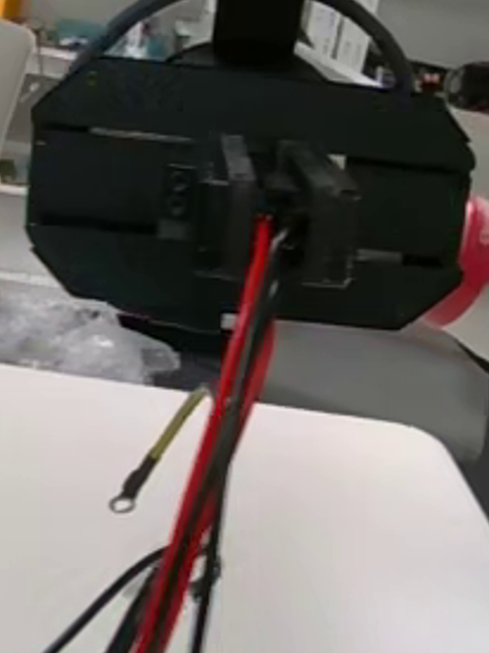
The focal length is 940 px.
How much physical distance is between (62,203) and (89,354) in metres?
2.032

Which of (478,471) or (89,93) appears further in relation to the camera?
(478,471)

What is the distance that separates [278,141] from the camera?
23.2 centimetres

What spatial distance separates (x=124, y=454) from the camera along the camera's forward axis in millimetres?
900

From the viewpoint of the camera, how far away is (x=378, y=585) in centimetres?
79.5

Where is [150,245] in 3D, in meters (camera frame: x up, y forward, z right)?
(0.021, 0.237, -0.024)

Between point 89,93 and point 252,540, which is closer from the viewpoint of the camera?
point 89,93

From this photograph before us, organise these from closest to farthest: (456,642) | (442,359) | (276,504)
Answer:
(456,642), (276,504), (442,359)

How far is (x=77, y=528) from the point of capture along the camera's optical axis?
30.48 inches

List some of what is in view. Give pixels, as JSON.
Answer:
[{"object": "wires", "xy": [210, 454]}]

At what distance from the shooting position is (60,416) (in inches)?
36.91

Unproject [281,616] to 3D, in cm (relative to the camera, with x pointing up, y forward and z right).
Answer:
(-22.0, 72.6, 2.7)

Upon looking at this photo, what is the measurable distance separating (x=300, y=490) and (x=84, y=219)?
708mm

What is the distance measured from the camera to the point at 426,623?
761 millimetres

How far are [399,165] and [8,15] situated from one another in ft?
8.562

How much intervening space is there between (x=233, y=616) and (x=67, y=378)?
1.286 feet

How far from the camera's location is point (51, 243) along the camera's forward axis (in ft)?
0.767

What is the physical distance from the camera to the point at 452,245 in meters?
0.240
